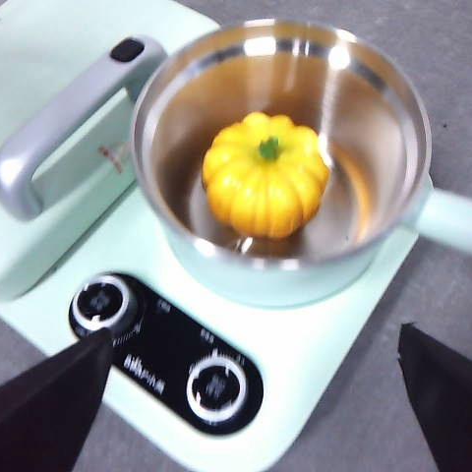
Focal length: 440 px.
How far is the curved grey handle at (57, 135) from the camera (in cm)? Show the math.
Actual size ≈ 13.1 cm
Endpoints: (1, 203), (141, 36)
Apparent size = √((141 − 1)² + (203 − 36)²) = 218 px
Distance = focal length × actual size / apparent size = 440 × 13.1 / 218 = 26.4 cm
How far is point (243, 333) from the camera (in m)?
0.28
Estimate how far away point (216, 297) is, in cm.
28.6
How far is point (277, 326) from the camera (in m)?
0.28
